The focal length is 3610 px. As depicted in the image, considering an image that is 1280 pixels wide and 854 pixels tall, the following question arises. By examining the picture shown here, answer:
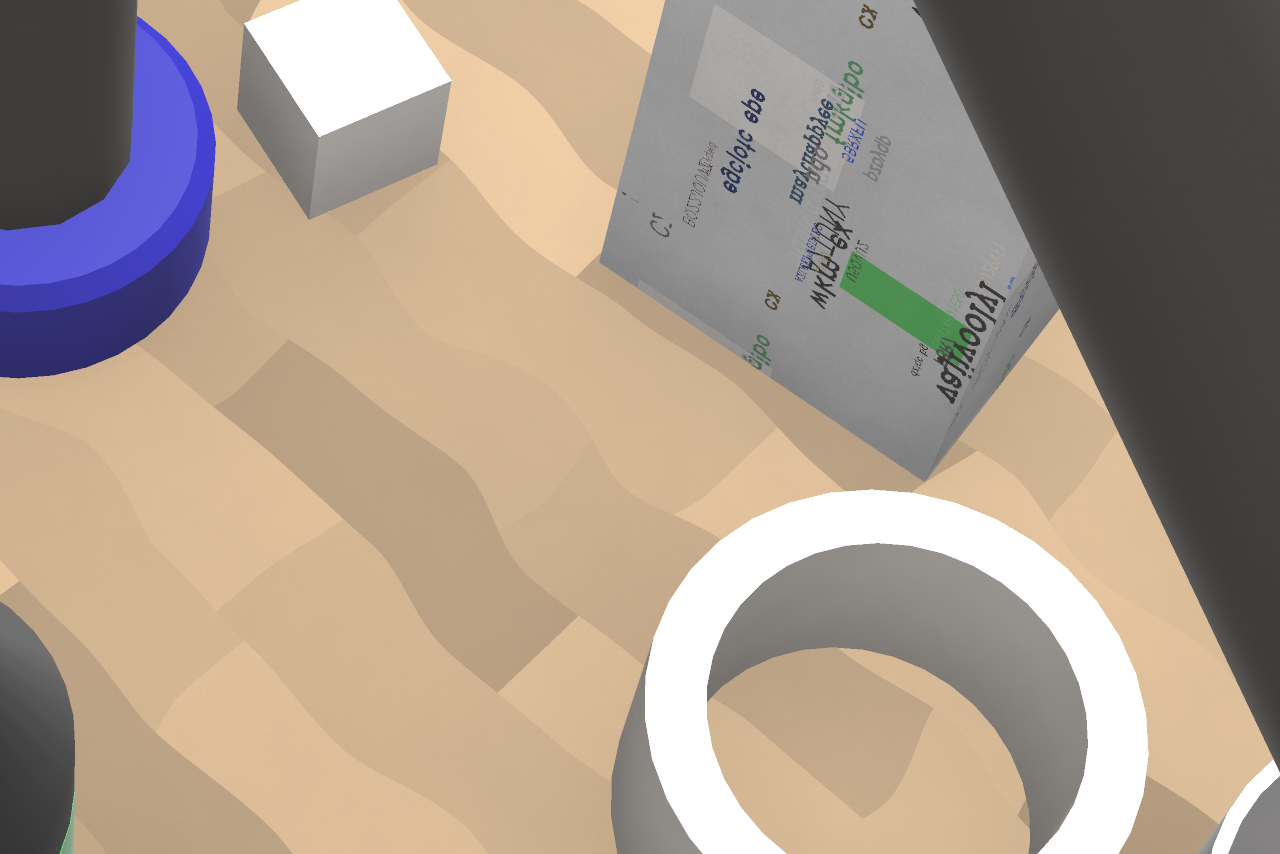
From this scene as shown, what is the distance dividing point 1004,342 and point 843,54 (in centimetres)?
9.3

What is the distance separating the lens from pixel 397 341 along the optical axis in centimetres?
78.6

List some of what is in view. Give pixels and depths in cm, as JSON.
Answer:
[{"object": "cube", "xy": [341, 98], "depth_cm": 77.5}]

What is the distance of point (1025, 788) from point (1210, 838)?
0.086m

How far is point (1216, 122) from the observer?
0.278m

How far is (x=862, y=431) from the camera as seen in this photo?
787mm

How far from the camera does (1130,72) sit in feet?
0.923

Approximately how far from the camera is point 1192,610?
0.781 meters

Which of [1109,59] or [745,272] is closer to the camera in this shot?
[1109,59]

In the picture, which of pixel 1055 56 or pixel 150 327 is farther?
pixel 150 327

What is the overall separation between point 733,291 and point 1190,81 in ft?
1.639

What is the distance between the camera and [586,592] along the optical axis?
2.500 feet

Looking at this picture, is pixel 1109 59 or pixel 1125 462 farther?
pixel 1125 462

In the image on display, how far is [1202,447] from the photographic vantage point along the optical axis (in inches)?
11.17

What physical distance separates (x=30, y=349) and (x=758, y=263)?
6.06 inches

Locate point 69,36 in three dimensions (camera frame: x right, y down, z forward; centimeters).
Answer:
(-10.9, -7.5, 69.1)

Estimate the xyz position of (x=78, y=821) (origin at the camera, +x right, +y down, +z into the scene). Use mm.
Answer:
(-112, 79, 721)

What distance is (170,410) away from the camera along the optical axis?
769 millimetres
